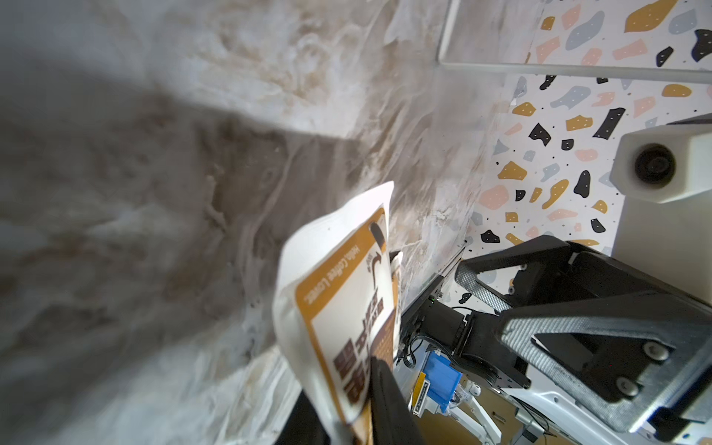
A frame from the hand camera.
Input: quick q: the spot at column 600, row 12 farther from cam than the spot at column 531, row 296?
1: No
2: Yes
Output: 2
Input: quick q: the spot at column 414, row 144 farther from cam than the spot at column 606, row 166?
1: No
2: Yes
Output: 1
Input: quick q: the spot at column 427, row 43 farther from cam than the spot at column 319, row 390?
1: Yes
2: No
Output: 1
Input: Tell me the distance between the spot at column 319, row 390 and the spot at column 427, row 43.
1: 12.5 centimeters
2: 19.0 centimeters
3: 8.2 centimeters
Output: 2
